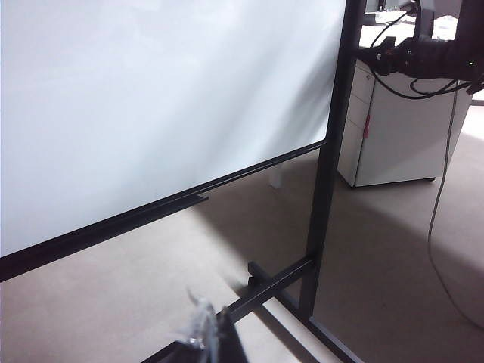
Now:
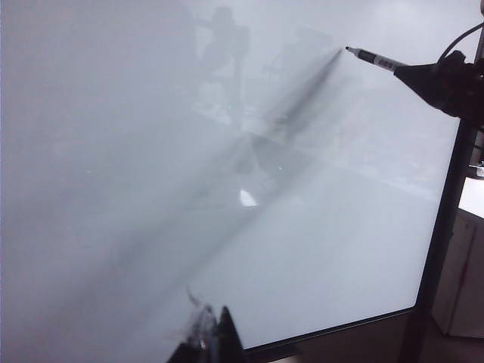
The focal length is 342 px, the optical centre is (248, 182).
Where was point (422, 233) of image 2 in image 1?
[328, 44]
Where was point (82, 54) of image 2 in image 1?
out of view
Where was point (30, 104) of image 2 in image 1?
out of view
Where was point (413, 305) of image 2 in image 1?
[323, 138]
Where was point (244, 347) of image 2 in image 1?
[134, 206]
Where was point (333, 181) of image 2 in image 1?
out of view
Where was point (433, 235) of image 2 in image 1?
[341, 48]
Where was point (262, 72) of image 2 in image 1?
out of view
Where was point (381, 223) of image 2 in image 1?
[281, 27]
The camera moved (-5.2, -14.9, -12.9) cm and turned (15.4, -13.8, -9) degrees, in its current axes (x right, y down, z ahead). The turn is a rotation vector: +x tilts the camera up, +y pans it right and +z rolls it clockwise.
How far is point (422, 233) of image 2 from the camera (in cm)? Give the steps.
Match in image 1: (328, 44)
Lens distortion: small
Corrected for the turn = (328, 44) rotated by (-15.4, 13.8, 9) degrees = (428, 156)
Parallax in y = 156 − 233 = -77 px
Pixels from centre = 156 − 182 = -26 px
Depth = (focal length × move down − pixels from centre × move ahead) ÷ parallax = (342 × (-14.9) − (-26) × (-12.9)) ÷ (-77) = (-5095.8 − 335.4) ÷ (-77) = -5431.2 ÷ (-77) = 70.5 cm
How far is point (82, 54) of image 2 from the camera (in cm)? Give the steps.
Match in image 1: out of view, so can't triangulate
Depth by eye ≈ 37.3 cm
